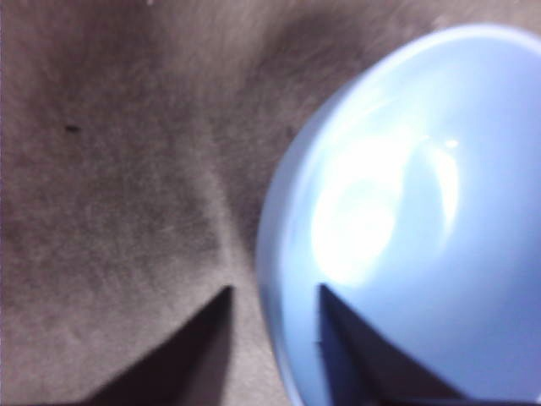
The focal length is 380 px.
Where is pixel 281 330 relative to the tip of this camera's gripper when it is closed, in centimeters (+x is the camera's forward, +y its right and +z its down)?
(-2.8, 0.0, 0.2)

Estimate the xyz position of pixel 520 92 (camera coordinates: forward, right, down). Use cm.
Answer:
(12.4, 7.8, -3.6)

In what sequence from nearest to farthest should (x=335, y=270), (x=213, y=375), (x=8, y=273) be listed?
(x=213, y=375) < (x=8, y=273) < (x=335, y=270)

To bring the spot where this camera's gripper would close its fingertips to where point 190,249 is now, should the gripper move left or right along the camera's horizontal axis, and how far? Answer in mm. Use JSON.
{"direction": "left", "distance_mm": 32}

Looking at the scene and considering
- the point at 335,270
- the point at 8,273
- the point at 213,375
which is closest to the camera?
the point at 213,375

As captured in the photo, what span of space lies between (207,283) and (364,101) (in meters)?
0.085

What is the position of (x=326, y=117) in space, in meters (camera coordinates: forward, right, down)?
(0.093, 0.012, -0.021)

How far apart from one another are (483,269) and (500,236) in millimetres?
15

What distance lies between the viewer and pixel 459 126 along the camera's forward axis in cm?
14.1

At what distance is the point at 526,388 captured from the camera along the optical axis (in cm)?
13.5

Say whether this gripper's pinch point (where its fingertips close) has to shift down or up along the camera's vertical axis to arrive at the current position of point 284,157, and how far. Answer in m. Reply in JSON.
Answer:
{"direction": "up", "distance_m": 0.046}

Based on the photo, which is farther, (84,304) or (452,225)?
(452,225)

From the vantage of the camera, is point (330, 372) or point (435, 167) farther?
point (435, 167)

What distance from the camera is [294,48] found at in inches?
5.67

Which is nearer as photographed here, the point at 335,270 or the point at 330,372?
the point at 330,372

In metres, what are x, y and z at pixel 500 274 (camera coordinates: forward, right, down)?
(0.152, 0.088, 0.028)

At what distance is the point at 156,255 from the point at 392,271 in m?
0.092

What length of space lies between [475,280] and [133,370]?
0.438 feet

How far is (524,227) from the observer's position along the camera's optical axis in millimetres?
149

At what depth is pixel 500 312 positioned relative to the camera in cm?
14.9

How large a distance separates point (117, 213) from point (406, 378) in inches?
3.92

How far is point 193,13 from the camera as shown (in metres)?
0.129

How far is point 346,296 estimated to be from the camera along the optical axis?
14.9 centimetres

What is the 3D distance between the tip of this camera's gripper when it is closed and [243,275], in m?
0.029

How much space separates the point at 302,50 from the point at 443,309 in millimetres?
116

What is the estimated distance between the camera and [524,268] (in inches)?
5.88

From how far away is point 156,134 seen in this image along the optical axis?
5.10 inches
